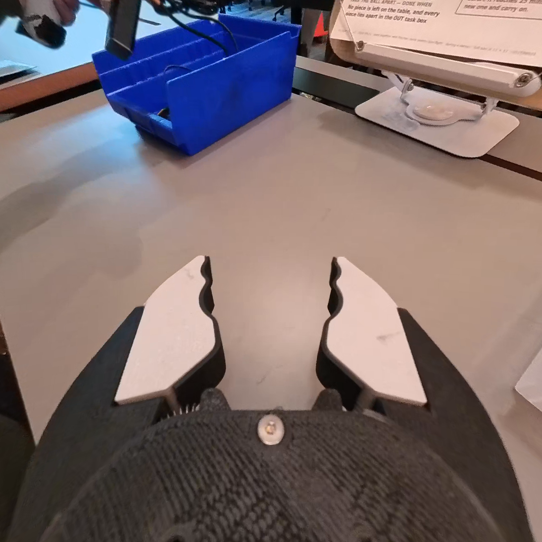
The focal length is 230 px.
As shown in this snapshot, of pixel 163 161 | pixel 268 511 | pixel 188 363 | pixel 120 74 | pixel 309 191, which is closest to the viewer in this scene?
pixel 268 511

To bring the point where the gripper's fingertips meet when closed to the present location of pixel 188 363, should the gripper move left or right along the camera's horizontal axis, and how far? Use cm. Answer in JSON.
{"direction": "left", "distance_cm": 2.5}

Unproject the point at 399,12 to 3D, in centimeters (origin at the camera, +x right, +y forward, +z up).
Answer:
(15.7, 27.6, 31.4)

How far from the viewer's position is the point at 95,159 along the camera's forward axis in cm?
38.7

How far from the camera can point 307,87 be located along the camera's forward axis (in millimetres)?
495

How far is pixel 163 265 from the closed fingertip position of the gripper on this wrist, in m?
0.168

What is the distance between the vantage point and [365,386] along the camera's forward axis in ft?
0.205

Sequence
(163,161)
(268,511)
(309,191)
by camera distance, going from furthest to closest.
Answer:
(163,161) → (309,191) → (268,511)

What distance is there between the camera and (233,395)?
185 mm

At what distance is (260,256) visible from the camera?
25.9 cm

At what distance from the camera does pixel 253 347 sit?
0.205m

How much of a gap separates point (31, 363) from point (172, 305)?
227 mm

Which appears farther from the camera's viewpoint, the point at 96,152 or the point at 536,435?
the point at 96,152

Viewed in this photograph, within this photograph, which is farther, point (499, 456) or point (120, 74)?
point (120, 74)

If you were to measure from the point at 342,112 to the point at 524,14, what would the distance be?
0.238m

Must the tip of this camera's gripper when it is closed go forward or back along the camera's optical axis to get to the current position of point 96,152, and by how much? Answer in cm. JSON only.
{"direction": "forward", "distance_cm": 25.4}

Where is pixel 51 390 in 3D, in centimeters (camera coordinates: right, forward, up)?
(-18.7, 19.4, -10.2)

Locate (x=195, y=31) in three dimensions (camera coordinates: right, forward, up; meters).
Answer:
(-0.131, 0.394, 0.414)

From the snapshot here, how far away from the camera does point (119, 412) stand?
57mm

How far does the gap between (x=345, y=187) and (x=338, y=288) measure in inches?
10.16

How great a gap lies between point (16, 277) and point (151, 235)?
0.504 ft

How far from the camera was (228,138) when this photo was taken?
400 mm

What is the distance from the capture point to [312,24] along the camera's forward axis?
6.859ft

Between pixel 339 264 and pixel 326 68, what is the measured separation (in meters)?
0.654

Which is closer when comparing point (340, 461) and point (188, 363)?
point (340, 461)

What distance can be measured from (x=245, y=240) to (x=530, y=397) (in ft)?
0.919

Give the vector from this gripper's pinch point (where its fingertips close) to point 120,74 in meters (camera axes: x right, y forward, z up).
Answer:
(-0.263, 0.253, 0.336)
